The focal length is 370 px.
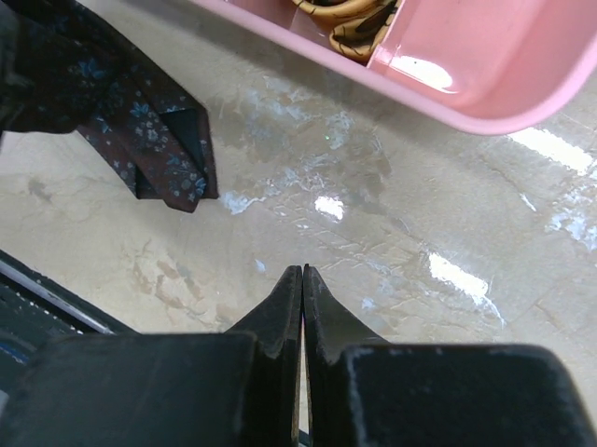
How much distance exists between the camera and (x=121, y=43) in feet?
0.729

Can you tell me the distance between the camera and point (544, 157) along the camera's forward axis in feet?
0.632

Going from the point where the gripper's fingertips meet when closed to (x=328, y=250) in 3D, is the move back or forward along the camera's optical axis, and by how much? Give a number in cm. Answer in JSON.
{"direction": "forward", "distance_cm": 8.5}

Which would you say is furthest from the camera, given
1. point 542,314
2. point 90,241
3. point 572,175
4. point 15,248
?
point 15,248

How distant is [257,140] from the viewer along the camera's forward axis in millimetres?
226

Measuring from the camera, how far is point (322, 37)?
198mm

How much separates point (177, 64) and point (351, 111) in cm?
11.2

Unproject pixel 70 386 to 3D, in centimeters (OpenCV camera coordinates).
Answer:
(-2.0, 1.3, 3.1)

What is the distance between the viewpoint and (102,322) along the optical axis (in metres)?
0.297

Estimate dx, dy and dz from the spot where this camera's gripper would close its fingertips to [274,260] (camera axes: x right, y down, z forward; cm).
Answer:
(-1.9, 0.3, 9.6)

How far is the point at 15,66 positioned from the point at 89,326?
210mm

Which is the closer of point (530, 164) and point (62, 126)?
point (530, 164)

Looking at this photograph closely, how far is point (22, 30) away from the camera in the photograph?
15.9cm

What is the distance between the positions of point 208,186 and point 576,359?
25.0 cm

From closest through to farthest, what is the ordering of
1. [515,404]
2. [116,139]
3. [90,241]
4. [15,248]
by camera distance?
[515,404], [116,139], [90,241], [15,248]

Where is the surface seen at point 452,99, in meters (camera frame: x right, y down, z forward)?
(0.078, -0.069, 0.193)

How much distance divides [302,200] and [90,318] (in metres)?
0.210

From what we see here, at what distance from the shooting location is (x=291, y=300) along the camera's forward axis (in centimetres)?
10.7

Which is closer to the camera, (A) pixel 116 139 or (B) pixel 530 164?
(B) pixel 530 164

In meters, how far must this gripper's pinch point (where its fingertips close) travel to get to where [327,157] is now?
0.094

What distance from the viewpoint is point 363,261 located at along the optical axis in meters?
0.231

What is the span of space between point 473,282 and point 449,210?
4.7 centimetres

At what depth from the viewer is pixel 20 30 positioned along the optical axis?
0.519ft

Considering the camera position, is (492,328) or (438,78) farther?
(492,328)

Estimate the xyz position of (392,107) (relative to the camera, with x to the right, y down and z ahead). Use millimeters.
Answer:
(48, -68, 203)

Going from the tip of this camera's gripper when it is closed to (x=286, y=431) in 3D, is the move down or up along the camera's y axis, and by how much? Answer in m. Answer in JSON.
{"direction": "down", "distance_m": 0.018}

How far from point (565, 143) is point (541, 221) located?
42mm
